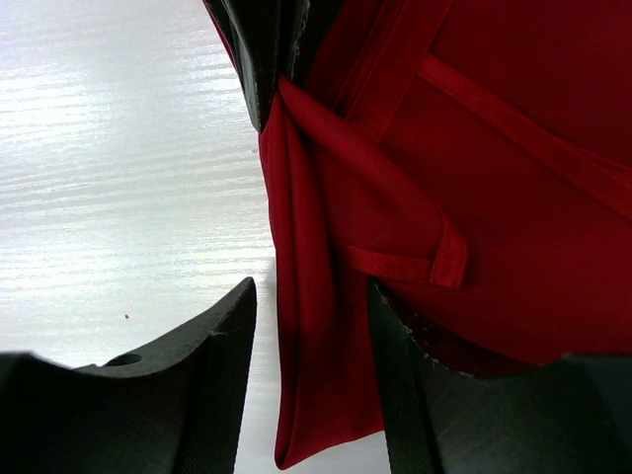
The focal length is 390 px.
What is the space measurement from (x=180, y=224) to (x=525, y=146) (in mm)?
138

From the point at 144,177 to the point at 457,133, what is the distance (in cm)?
12.8

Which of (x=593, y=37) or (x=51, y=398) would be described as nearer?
(x=51, y=398)

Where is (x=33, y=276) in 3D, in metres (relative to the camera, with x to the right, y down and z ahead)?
(-0.135, 0.018, 0.184)

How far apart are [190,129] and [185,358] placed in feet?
0.37

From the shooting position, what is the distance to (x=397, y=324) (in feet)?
0.34

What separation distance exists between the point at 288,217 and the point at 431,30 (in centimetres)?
8.2

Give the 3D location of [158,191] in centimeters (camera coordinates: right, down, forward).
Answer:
(-6.7, -2.0, 16.6)

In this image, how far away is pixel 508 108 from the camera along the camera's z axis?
132 mm

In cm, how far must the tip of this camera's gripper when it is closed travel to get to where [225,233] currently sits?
4.4

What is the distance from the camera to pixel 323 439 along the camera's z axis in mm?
154

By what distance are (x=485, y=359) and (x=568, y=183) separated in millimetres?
92

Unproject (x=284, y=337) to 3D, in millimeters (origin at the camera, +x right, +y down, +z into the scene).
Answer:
(-11, 37, 144)

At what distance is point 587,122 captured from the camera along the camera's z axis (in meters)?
0.13

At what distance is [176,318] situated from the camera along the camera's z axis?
17.1cm

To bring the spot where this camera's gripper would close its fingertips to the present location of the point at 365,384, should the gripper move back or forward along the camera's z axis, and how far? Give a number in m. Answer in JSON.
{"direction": "back", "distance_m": 0.079}

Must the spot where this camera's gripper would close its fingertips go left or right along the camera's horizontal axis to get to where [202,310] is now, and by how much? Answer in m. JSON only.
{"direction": "left", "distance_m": 0.047}

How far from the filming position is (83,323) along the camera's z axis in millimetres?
182

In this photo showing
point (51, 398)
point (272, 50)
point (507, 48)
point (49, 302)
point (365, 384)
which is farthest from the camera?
point (49, 302)

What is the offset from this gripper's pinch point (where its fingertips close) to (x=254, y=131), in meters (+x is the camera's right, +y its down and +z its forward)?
(-0.022, -0.063, 0.006)

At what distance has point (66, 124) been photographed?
0.558 ft

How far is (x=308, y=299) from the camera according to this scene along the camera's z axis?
140 mm

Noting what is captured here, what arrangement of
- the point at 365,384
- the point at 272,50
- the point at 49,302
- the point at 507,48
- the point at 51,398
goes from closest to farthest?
the point at 51,398 < the point at 365,384 < the point at 272,50 < the point at 507,48 < the point at 49,302

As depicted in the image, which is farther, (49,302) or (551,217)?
(49,302)

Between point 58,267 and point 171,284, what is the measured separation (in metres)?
0.06

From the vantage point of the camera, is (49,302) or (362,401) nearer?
(362,401)

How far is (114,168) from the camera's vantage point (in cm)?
16.8
